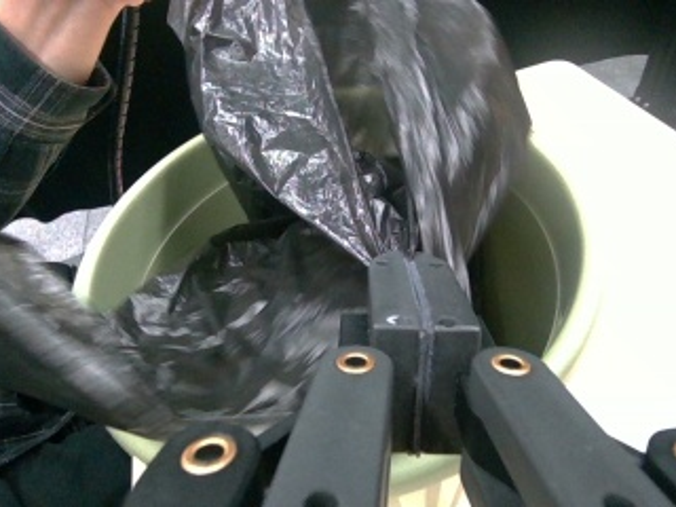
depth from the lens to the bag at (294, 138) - 17.6 cm
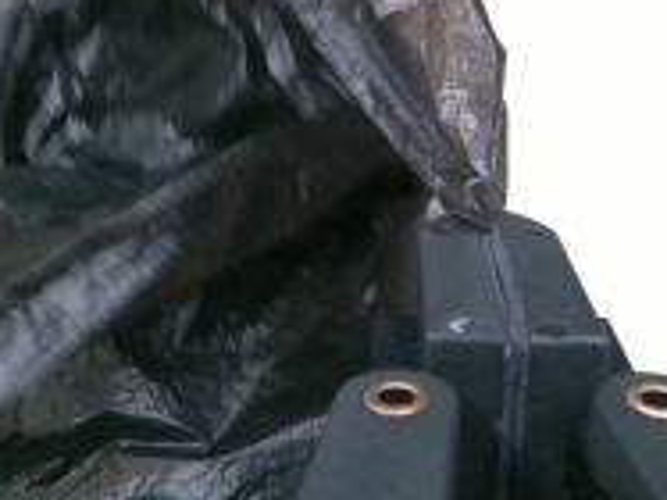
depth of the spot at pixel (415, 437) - 6.6 cm
